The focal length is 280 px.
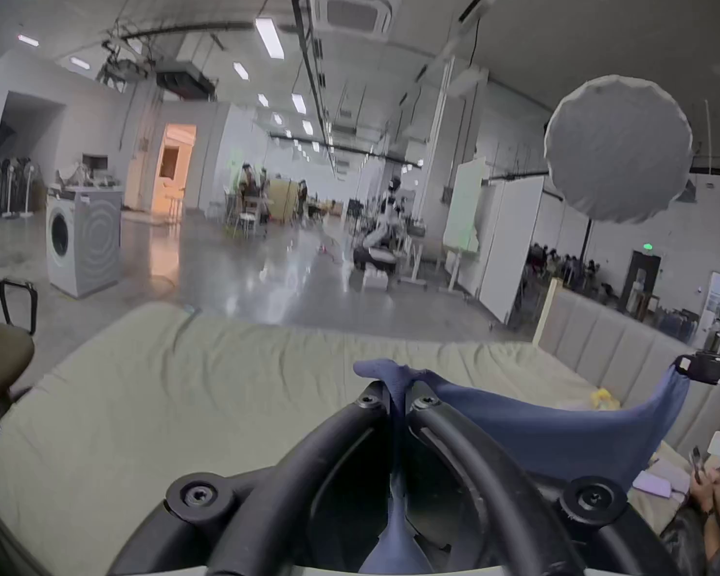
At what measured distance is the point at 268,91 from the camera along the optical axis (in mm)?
5978

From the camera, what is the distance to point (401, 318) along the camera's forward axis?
2.83 metres

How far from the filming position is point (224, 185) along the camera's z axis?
6.29m

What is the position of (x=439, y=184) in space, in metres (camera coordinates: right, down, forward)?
(1.788, -2.370, 5.832)

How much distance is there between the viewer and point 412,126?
667.6 cm

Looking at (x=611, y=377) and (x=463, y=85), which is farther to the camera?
(x=463, y=85)

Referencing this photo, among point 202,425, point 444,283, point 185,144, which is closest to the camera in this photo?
point 202,425

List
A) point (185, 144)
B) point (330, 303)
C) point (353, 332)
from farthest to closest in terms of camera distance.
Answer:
point (185, 144), point (330, 303), point (353, 332)

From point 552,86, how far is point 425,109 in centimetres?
347.0

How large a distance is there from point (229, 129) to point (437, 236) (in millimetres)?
5800

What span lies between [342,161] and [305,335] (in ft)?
23.57

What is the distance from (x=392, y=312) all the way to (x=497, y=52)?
5997mm

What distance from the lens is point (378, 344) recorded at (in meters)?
1.14

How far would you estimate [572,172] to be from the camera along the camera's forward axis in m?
1.02

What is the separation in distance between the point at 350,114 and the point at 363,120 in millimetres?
443

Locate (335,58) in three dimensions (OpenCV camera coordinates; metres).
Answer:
(-0.897, -6.208, 5.847)

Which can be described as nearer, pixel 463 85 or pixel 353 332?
pixel 353 332

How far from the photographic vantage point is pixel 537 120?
593.1cm

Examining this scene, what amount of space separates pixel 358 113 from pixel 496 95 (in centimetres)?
403.4

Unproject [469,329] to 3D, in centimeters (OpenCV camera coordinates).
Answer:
(117.0, 46.2, 281.5)

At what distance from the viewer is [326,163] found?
716.9 cm

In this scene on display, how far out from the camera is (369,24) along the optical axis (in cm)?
229.0
